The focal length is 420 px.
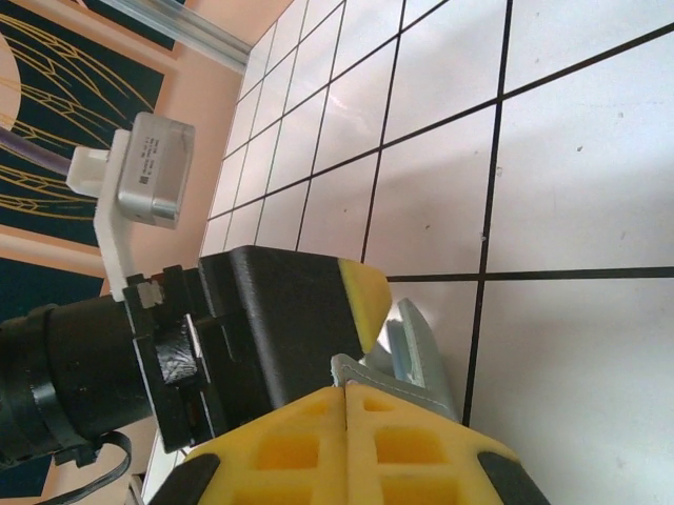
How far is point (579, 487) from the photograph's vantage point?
0.149 meters

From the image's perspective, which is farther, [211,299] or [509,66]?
[509,66]

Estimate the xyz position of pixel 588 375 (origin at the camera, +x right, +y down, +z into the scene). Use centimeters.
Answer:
(9.6, 4.5, 15.7)

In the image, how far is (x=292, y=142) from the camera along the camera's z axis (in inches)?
17.65

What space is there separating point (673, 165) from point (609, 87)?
0.048 m

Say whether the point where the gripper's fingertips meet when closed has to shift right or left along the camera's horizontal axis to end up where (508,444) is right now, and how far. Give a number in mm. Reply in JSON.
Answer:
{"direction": "right", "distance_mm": 71}

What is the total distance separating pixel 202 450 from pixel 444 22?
0.307 m

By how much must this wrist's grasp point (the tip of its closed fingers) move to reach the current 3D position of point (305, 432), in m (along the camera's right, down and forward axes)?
(-0.007, -0.005, -0.023)

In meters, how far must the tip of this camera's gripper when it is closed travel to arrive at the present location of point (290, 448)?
0.024

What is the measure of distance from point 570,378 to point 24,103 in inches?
28.54

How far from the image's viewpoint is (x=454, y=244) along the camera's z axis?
8.97 inches

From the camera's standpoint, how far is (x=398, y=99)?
1.001 ft

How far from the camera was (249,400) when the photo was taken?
134mm

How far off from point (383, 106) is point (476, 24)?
86mm

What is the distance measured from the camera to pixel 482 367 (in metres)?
0.194

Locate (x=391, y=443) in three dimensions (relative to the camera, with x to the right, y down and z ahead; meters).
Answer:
(0.009, 0.032, 0.071)

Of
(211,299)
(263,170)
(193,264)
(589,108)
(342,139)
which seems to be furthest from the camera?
(193,264)

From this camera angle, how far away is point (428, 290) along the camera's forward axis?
0.769 feet

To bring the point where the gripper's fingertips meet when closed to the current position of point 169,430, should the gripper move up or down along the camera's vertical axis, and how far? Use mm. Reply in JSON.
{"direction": "down", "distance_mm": 24}

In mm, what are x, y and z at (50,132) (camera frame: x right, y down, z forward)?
(-413, -180, 594)

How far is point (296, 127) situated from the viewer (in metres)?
0.450

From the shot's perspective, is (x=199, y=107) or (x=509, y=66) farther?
(x=199, y=107)

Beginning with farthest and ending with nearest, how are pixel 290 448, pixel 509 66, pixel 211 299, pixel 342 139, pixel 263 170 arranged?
pixel 263 170 > pixel 342 139 > pixel 509 66 > pixel 211 299 > pixel 290 448

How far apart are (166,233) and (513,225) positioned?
579 mm

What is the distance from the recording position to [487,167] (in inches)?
8.74

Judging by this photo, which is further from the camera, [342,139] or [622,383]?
[342,139]

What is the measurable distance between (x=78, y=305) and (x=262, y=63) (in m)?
0.547
